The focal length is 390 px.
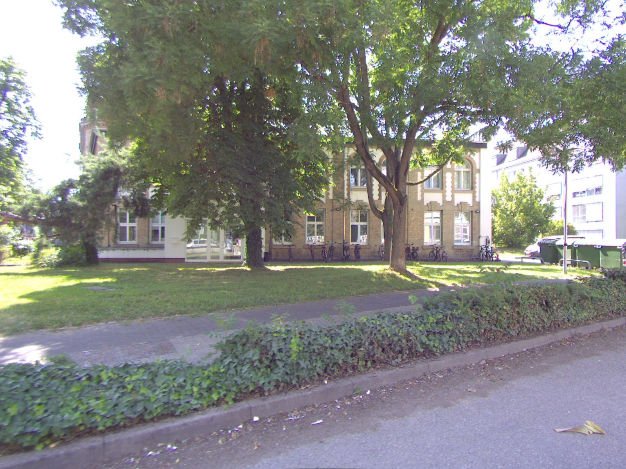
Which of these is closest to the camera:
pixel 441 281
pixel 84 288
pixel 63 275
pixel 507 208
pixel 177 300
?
pixel 177 300

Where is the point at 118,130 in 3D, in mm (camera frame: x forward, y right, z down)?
(10191, -4993, -2569)

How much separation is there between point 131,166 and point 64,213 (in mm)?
3501

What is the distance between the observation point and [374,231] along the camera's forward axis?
2531 cm

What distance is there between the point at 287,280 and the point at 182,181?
4.11m

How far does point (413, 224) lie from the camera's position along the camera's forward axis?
25.4 metres

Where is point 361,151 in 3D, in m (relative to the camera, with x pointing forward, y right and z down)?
(10.42, 1.33, -2.17)

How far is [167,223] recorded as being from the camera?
22643 mm

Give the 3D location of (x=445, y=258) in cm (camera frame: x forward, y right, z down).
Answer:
(2088, 733, 127)

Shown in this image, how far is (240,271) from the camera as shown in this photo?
1378 centimetres

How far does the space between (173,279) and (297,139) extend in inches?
303

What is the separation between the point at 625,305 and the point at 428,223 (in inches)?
766

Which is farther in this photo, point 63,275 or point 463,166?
point 463,166

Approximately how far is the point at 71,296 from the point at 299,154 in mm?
6204

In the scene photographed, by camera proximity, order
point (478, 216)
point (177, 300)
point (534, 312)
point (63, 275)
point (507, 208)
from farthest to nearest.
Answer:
point (507, 208) > point (478, 216) > point (63, 275) > point (177, 300) > point (534, 312)

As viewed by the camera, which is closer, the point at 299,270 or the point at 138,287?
the point at 138,287

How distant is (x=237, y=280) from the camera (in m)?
10.8

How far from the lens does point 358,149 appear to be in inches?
410

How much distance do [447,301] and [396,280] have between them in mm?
5726

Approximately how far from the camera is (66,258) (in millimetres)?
18715

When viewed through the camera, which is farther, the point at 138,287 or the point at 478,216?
the point at 478,216

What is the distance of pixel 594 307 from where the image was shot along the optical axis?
247 inches

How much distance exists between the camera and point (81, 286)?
10.2m
